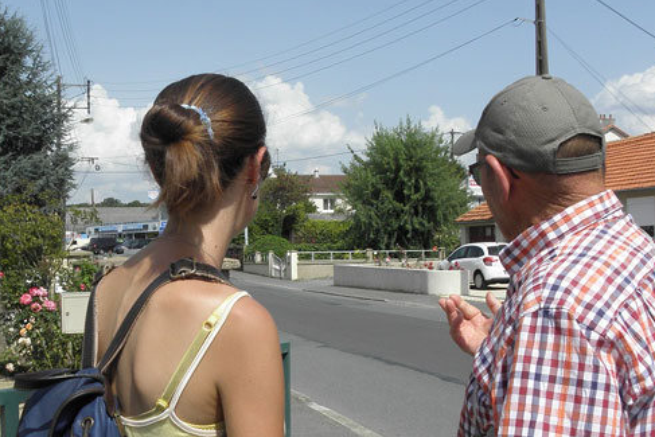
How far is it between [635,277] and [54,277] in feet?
41.0

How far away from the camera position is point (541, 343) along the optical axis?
155 centimetres

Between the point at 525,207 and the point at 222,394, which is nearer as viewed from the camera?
the point at 222,394

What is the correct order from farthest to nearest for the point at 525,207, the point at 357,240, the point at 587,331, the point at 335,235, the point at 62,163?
the point at 335,235 → the point at 357,240 → the point at 62,163 → the point at 525,207 → the point at 587,331

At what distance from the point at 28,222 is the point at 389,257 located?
31308 millimetres

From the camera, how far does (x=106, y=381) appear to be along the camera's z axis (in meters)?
1.72

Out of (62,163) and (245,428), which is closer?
(245,428)

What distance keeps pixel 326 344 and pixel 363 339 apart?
106cm

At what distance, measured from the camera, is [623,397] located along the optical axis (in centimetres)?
158

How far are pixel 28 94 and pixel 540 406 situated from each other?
2770 centimetres

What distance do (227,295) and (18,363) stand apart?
34.5 ft

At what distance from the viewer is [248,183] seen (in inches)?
72.1

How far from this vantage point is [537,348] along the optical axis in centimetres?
155

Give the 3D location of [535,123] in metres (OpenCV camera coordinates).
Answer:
(0.38, -0.18, 1.77)

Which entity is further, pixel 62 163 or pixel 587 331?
pixel 62 163

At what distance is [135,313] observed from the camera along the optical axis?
1.67m

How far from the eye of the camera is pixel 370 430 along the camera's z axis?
864 centimetres

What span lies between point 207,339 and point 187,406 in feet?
0.42

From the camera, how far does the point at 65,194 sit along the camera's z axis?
28.1 meters

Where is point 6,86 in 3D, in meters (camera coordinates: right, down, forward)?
(-9.71, -4.00, 26.93)

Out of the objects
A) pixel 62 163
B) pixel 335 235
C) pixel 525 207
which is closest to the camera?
pixel 525 207

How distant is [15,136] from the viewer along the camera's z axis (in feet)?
88.6

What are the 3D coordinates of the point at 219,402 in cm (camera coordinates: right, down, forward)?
(-19, 32, 159)
